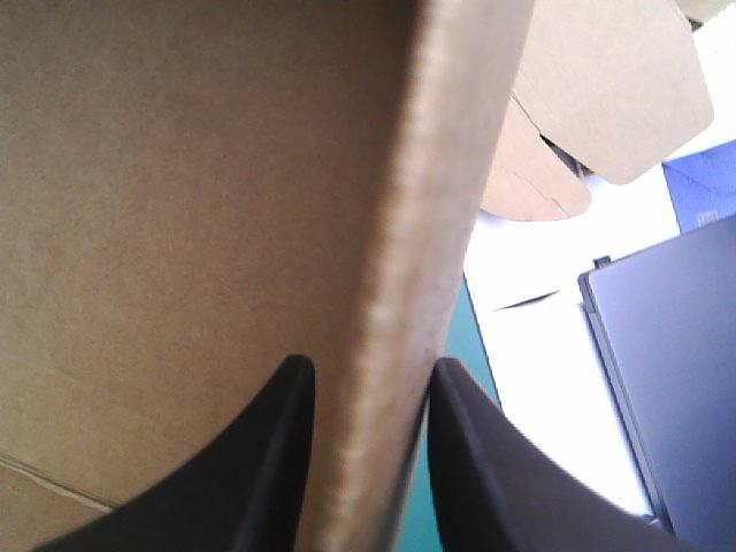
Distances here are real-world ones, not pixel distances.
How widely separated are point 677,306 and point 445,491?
43.7 cm

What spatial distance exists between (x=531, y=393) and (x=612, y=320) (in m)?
0.091

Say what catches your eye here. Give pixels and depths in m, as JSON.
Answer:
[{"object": "dark flat panel", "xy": [680, 346], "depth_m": 0.462}]

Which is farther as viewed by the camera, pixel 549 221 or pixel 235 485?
pixel 549 221

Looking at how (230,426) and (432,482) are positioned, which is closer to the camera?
(230,426)

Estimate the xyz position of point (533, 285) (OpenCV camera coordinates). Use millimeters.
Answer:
(124, 27, 425)

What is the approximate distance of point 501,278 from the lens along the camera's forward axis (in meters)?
0.416

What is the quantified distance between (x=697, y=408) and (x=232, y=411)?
42.0 centimetres

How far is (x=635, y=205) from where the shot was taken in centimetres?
47.9

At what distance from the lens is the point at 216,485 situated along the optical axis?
0.073 meters

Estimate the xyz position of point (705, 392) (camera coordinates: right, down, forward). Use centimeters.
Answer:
(27.4, 11.6, 46.4)

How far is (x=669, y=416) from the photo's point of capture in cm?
44.8

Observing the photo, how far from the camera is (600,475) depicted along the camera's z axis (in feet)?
1.397

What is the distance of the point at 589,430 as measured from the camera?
1.398 feet

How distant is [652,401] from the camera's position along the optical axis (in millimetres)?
444

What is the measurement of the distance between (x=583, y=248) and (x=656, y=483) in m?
0.186

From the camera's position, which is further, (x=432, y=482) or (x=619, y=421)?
(x=619, y=421)

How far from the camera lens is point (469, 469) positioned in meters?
0.084
